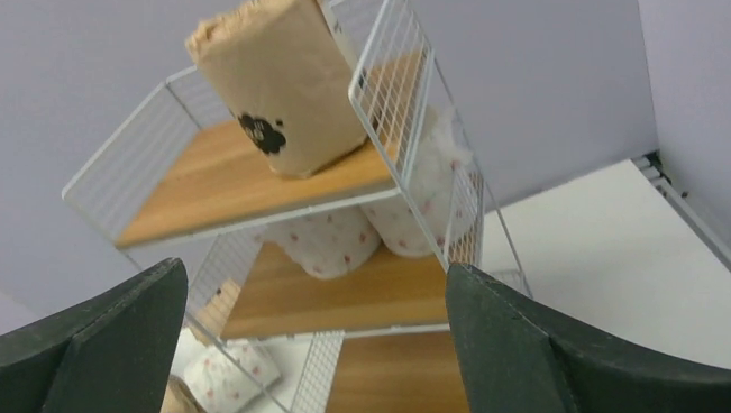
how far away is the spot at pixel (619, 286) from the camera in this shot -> ~25.9 in
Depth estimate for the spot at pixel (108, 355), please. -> ~3.6 in
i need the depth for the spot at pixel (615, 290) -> ~25.8 in
